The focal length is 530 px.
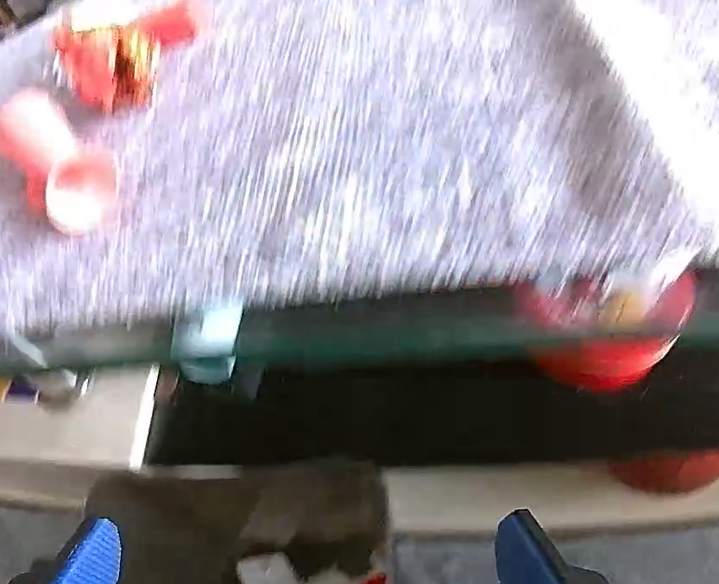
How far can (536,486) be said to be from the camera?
378 mm

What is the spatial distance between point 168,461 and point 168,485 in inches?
1.02

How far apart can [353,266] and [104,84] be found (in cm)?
15.1

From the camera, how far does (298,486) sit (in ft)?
0.87

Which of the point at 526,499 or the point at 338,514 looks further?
the point at 526,499

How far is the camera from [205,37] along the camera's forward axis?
0.25m

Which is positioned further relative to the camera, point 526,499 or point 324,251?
point 526,499

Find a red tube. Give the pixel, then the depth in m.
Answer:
(54, 167), 0.173 m

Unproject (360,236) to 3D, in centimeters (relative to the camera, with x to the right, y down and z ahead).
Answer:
(0.0, -1.5, 14.3)

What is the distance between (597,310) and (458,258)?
37 millimetres

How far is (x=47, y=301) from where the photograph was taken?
161mm

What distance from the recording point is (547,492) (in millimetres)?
377

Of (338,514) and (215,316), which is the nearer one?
(215,316)

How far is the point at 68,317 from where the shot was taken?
0.15 metres

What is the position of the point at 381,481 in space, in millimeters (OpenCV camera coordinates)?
(12, 95, 257)

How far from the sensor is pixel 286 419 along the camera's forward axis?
31.0 centimetres

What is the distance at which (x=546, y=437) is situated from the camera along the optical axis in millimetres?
272

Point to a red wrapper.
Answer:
(119,51)

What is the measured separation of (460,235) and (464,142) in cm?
3.9
